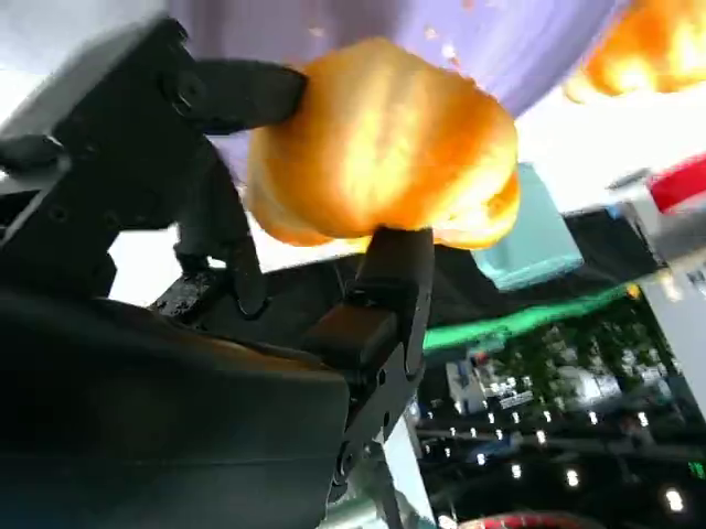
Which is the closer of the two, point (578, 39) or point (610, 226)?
Point (578, 39).
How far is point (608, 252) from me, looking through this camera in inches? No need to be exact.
About 32 inches.
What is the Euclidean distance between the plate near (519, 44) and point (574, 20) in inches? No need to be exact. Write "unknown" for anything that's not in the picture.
About 1 inch.
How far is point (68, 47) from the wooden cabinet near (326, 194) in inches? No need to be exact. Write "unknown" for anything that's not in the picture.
unknown
